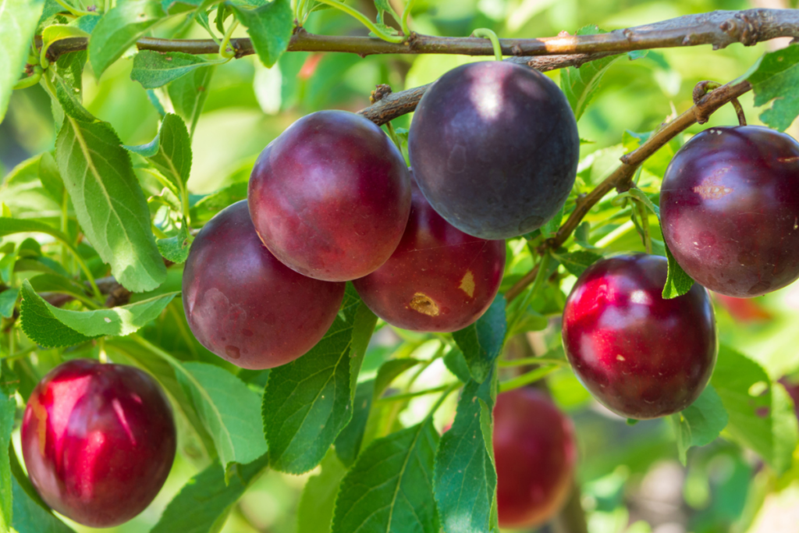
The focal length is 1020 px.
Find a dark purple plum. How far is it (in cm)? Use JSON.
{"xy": [495, 147], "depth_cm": 21.8}
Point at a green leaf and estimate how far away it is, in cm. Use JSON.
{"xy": [310, 396], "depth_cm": 29.0}
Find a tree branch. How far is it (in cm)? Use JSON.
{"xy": [632, 167], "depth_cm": 25.8}
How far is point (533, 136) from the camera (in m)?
0.22
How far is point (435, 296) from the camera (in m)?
0.26
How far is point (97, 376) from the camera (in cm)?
29.7
